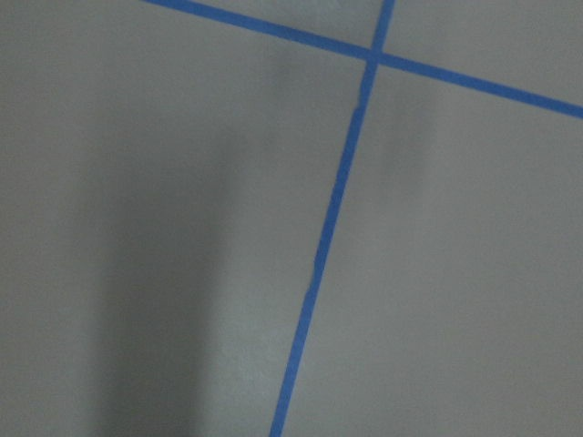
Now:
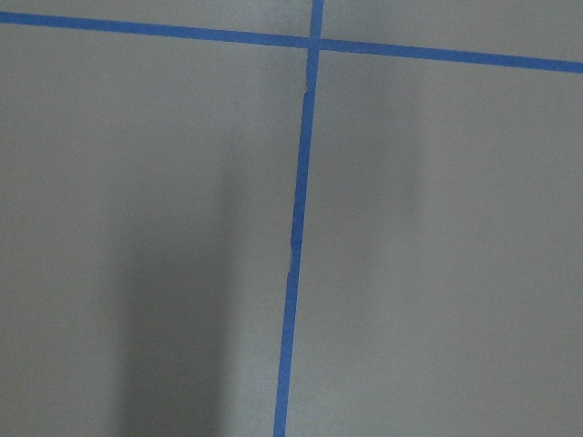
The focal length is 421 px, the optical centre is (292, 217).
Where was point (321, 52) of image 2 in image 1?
[379, 66]
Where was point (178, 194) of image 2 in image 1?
[210, 192]
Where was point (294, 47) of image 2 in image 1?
[353, 57]
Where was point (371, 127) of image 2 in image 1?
[416, 153]
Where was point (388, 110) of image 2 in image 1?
[437, 139]
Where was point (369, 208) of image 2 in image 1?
[400, 236]
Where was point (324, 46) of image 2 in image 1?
[383, 61]
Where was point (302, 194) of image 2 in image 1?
[336, 211]
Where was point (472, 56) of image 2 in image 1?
[530, 97]
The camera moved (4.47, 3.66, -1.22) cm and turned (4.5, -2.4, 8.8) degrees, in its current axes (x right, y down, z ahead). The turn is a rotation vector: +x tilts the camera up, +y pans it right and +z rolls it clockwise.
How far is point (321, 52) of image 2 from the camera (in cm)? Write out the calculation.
Match in image 1: (379, 66)
Lens distortion: small
Corrected for the turn = (379, 66) rotated by (-4.5, 2.4, -8.8) degrees = (374, 89)
Shift in x = 374 - 321 = 53 px
Pixels from centre = 374 - 292 = 82 px
Depth = (focal length * move right - pixels from centre * move ahead) / shift = (421 * 4.47 - 82 * (-1.22)) / 53 = (1881.87 - (-100.04)) / 53 = 1981.91 / 53 = 37.4 cm
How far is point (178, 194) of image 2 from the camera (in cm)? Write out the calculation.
Match in image 1: (210, 192)
Lens distortion: small
Corrected for the turn = (210, 192) rotated by (-4.5, 2.4, -8.8) degrees = (228, 236)
Shift in x = 228 - 178 = 50 px
Pixels from centre = 228 - 292 = -64 px
Depth = (focal length * move right - pixels from centre * move ahead) / shift = (421 * 4.47 - (-64) * (-1.22)) / 50 = (1881.87 - 78.08) / 50 = 1803.79 / 50 = 36.1 cm
